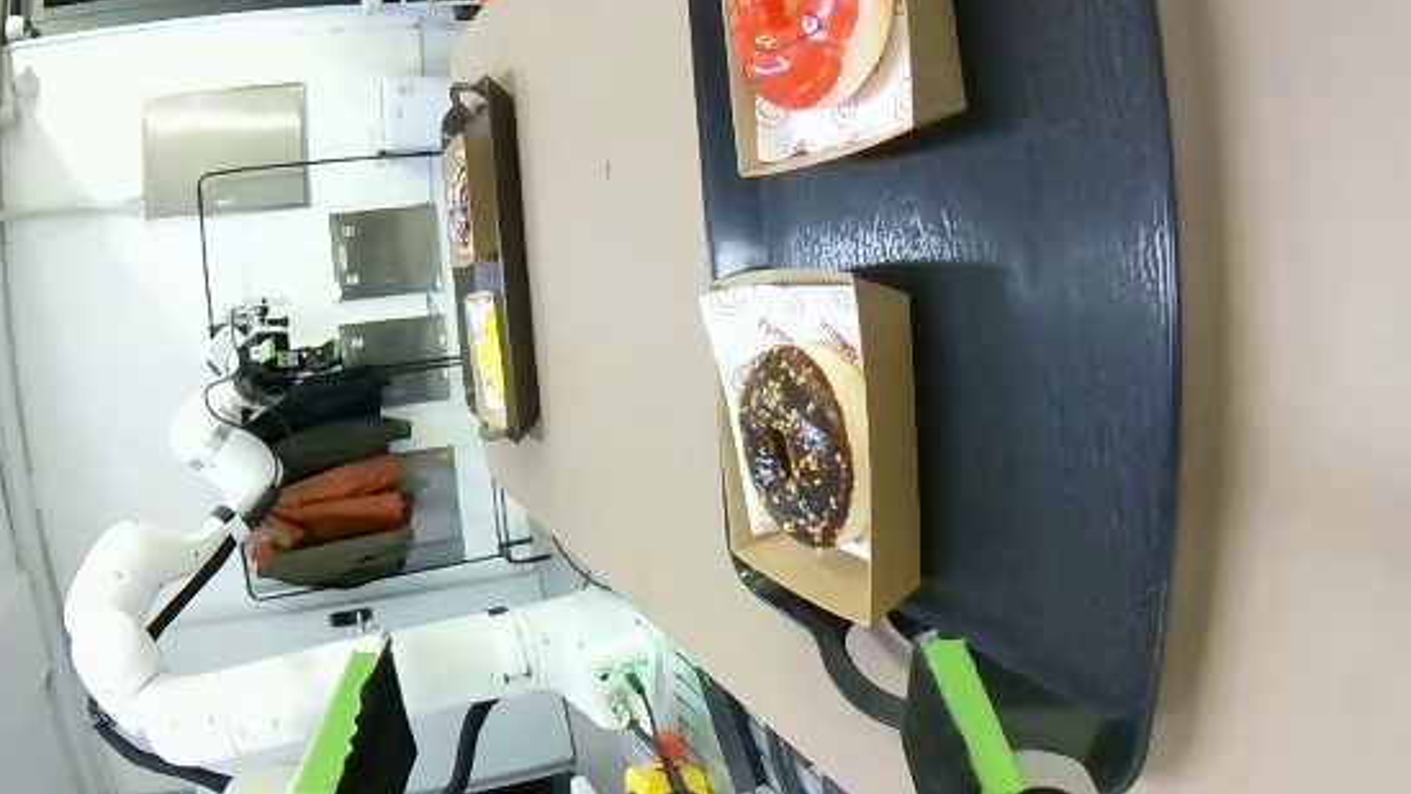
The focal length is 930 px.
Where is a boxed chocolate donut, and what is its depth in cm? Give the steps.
Position in the image: (813, 345)
Edges: (803, 273), (822, 606)
Span in the image = sqrt((822 - 803)^2 + (606 - 273)^2) = 334 px
True span ≈ 15.0 cm
Depth = focal length * true span / span in the image = 930 * 15.0 / 334 = 41.8 cm
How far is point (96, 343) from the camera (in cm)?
390.0
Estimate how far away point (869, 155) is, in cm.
37.9
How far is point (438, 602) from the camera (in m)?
4.58
